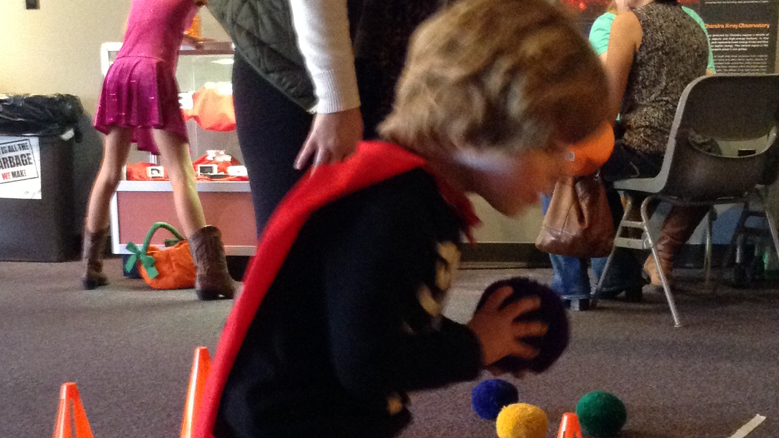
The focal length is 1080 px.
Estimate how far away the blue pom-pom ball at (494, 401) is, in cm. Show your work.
Edges: (470, 399), (519, 399)
Actual size: about 11.1 cm
Apparent size = 519 - 470 = 49 px
Depth = focal length * actual size / apparent size = 1080 * 11.1 / 49 = 244.7 cm
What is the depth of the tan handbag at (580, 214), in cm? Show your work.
Edges: (576, 176), (576, 257)
Actual size: about 24.6 cm
Apparent size = 257 - 176 = 81 px
Depth = focal length * actual size / apparent size = 1080 * 24.6 / 81 = 328.0 cm
